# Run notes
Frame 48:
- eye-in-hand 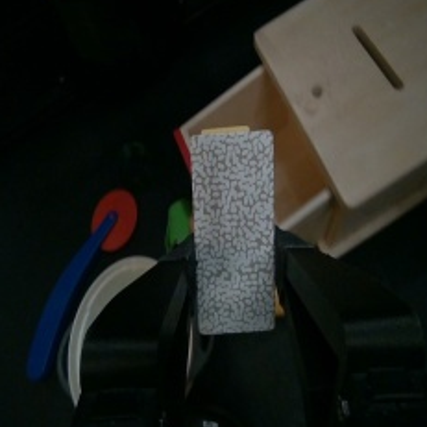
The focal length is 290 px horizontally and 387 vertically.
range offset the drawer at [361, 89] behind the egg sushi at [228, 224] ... 10.6 centimetres
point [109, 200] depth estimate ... 35.9 centimetres
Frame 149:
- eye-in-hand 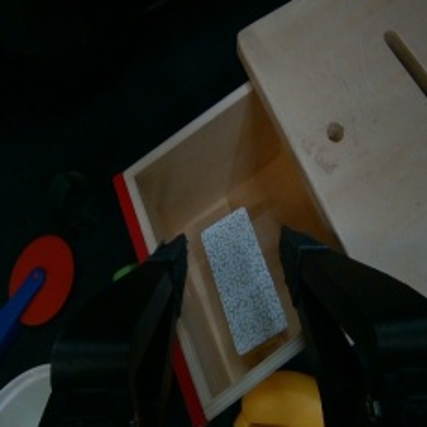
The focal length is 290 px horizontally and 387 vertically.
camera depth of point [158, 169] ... 18.3 centimetres
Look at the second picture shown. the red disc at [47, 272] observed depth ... 25.5 centimetres
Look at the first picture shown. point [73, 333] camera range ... 26.5 centimetres
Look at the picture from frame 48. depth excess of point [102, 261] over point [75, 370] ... 8.4 centimetres
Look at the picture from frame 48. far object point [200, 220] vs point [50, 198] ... point [50, 198]
